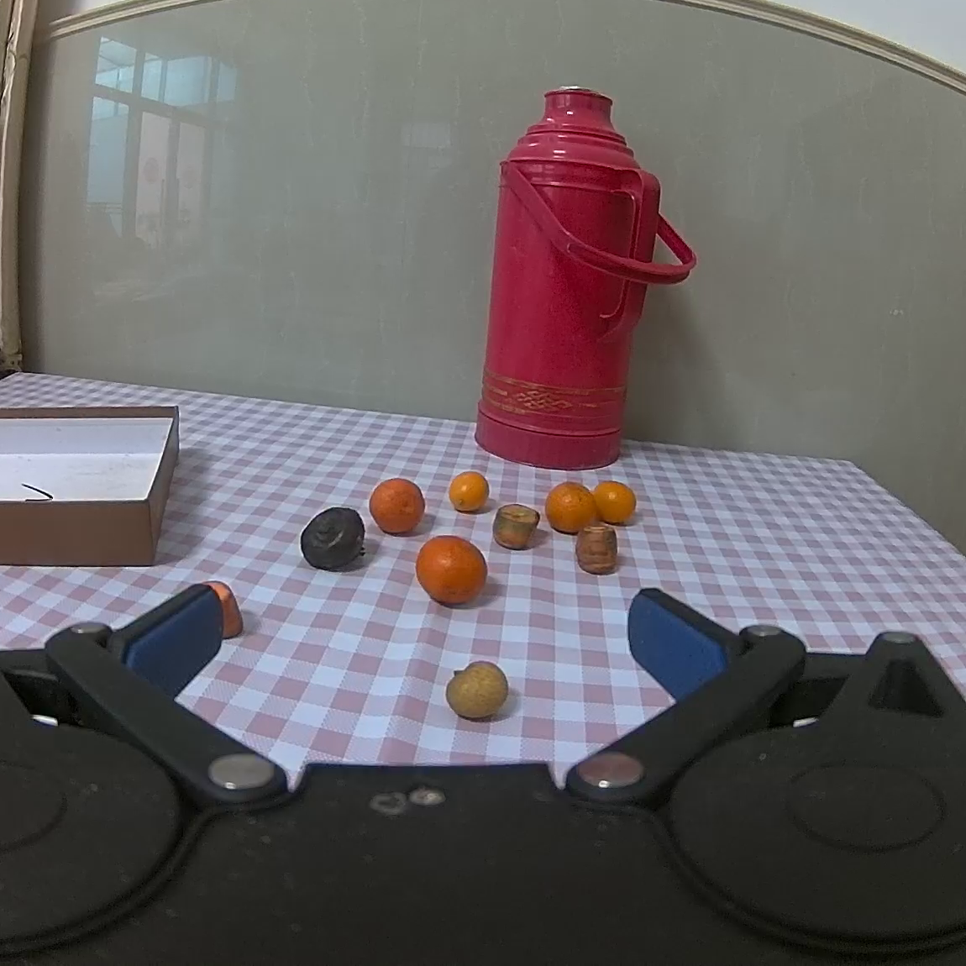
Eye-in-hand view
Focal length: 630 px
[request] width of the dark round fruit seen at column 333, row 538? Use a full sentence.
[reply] A grasp on the dark round fruit seen at column 333, row 538 requires a jaw opening of about 4.2 centimetres.
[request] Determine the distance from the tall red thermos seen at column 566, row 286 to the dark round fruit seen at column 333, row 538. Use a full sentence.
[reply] The direct distance between the tall red thermos seen at column 566, row 286 and the dark round fruit seen at column 333, row 538 works out to 31.6 centimetres.
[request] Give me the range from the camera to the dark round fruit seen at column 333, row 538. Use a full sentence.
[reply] Relative to the camera, the dark round fruit seen at column 333, row 538 sits at a depth of 38.4 centimetres.
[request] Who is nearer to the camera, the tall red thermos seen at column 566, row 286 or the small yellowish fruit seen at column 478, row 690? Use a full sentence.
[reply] In the depth comparison of the tall red thermos seen at column 566, row 286 and the small yellowish fruit seen at column 478, row 690, the closer one is the small yellowish fruit.
